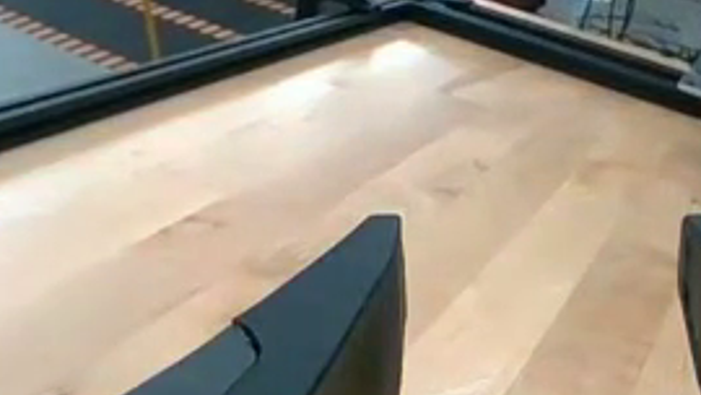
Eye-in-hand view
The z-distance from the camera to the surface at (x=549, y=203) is 54.0 centimeters.
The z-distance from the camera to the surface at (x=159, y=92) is 58.7 centimeters.
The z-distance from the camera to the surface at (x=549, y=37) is 84.4 centimeters.
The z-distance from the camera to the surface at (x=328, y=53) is 72.5 centimeters.
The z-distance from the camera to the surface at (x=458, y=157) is 58.3 centimeters.
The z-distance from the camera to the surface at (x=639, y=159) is 63.4 centimeters.
